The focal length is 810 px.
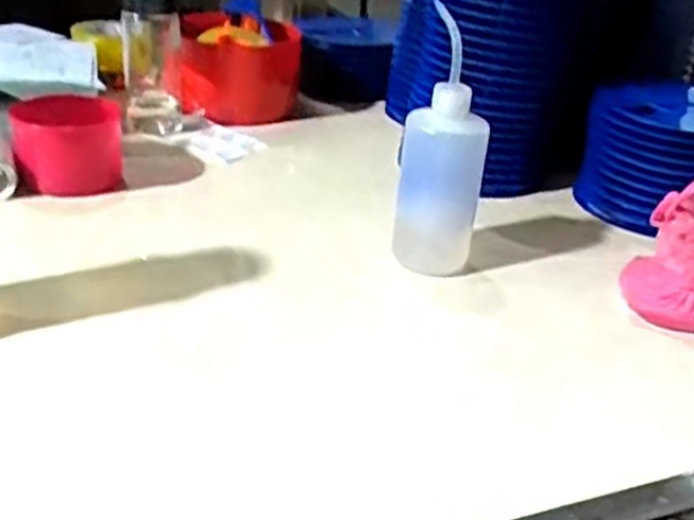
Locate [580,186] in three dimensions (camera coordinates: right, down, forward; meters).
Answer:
(0.265, -0.084, 0.912)

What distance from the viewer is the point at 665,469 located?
62.2 cm

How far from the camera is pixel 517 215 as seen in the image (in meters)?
0.864

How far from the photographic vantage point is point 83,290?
662mm

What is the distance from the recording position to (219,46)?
1033 millimetres

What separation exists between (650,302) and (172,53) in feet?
2.129

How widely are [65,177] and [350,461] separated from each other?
15.50 inches

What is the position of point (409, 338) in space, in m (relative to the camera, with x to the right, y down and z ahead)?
(0.052, 0.065, 0.671)

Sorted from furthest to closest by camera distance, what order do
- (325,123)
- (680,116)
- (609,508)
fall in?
(325,123) → (680,116) → (609,508)

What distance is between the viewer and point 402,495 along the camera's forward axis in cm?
68.6

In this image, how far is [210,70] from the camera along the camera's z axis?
1.037 m

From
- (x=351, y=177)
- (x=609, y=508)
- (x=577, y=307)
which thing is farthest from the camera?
(x=351, y=177)

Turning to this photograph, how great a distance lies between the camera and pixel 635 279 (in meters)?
0.700

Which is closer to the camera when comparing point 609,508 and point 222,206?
point 609,508

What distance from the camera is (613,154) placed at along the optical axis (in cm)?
87.0

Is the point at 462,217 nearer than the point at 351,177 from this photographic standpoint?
Yes

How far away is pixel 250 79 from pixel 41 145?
14.55 inches

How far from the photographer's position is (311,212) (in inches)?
32.50

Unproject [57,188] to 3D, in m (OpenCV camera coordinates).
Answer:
(-0.287, -0.071, 0.801)

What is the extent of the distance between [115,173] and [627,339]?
20.53 inches

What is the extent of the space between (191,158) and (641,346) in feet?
1.771

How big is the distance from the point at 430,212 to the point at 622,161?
10.85 inches

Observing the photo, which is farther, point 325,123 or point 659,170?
point 325,123
